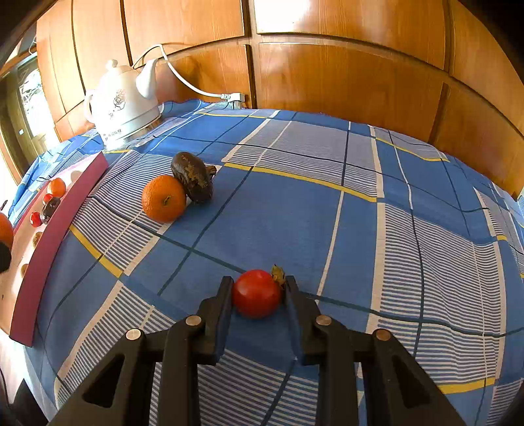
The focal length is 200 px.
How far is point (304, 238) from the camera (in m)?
0.144
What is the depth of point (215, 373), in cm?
8.7
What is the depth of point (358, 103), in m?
0.291
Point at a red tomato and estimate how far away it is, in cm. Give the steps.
Position in the image: (257, 293)
Endpoints: (257, 269), (257, 319)
Apparent span = 319 - 269 = 50 px
Actual span ≈ 2.7 cm
Distance = focal length × actual span / apparent span = 200 × 2.7 / 50 = 10.8 cm
